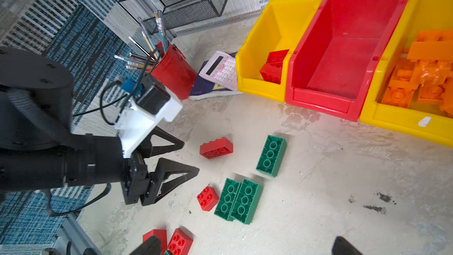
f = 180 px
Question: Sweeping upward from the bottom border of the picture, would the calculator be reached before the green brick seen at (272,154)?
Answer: no

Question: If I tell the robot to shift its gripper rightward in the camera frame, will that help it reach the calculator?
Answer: no

